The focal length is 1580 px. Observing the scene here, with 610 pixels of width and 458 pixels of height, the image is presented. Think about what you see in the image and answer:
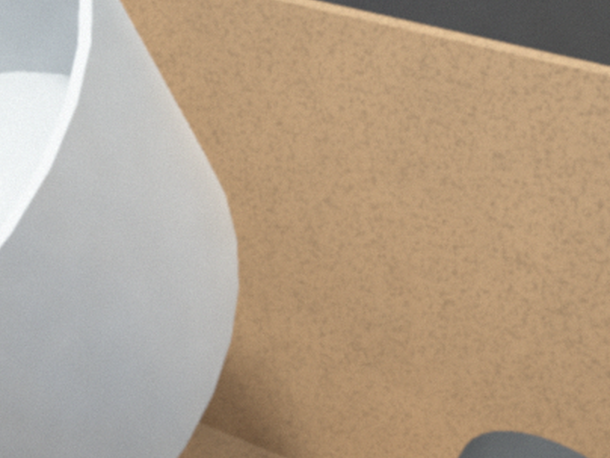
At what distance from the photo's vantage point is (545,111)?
544mm

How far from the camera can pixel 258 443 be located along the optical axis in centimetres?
70.7

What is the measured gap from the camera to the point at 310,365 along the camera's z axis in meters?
0.666

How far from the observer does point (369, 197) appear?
0.607 metres

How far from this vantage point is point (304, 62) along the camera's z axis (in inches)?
23.50

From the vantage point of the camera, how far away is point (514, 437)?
0.438m

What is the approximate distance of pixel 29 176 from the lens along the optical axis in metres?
0.496

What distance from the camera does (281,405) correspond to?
68.7 cm
